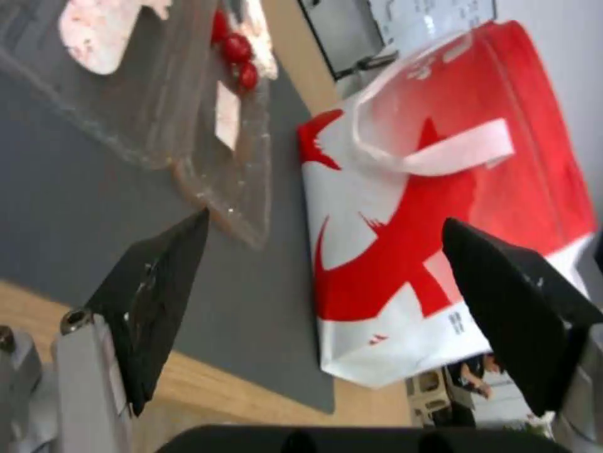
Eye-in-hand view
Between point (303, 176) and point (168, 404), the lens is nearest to point (168, 404).
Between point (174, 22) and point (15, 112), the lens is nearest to point (15, 112).
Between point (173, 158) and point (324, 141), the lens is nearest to point (173, 158).
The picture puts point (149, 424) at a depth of 18 centimetres.
